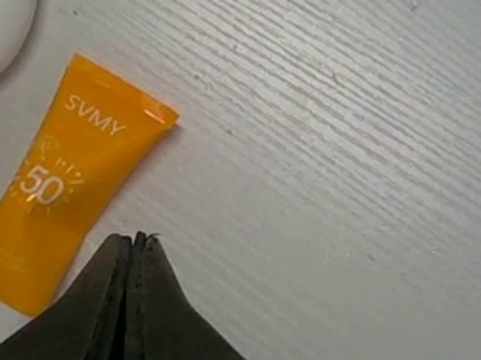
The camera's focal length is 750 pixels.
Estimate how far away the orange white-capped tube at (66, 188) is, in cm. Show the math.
Real size: about 8.6 cm
Opposite edges: (1, 299), (128, 85)
Apparent size = sqrt((128 - 1)^2 + (299 - 85)^2) = 249 px
Depth = focal length * real size / apparent size = 750 * 8.6 / 249 = 25.9 cm
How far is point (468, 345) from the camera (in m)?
0.255
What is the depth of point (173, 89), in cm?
27.7
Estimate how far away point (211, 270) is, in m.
0.269
